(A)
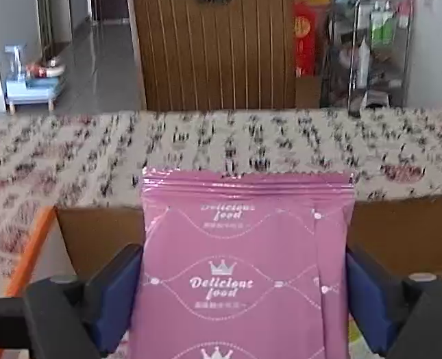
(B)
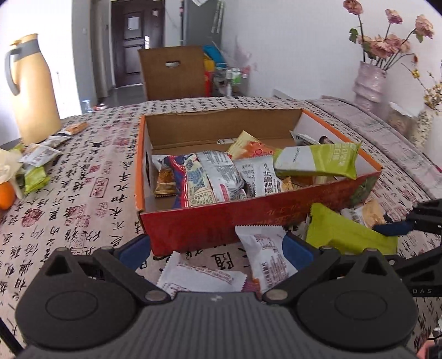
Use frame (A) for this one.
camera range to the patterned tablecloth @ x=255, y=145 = 0.551 m
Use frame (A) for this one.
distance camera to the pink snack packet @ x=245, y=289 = 0.127 m
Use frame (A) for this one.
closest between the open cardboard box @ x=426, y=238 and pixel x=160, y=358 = Pixel x=160, y=358
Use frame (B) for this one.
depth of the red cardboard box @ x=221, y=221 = 0.184 m
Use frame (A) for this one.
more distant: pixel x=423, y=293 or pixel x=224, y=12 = Pixel x=224, y=12
